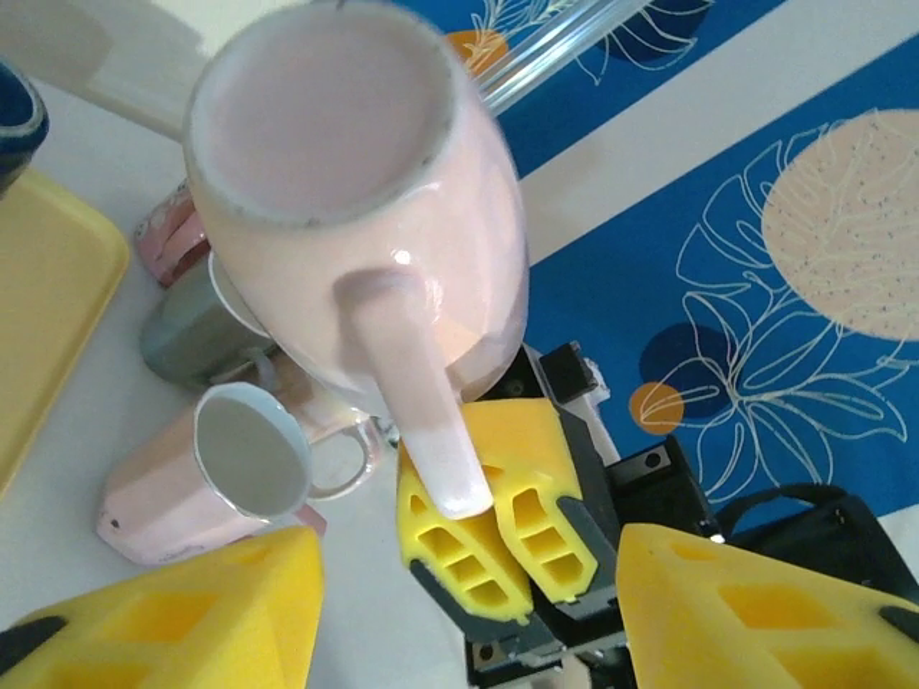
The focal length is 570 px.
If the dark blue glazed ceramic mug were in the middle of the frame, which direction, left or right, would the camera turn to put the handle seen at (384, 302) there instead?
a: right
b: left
a
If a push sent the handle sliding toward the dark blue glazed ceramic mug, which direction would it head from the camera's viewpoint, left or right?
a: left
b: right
a
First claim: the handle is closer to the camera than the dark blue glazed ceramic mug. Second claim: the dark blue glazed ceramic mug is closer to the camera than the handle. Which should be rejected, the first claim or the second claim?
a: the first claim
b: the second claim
b
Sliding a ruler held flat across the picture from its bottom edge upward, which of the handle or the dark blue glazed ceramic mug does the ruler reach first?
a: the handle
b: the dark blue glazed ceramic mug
a
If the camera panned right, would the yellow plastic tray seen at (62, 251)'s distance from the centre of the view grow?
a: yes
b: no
a
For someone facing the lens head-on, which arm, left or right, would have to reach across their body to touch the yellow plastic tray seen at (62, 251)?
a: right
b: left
b
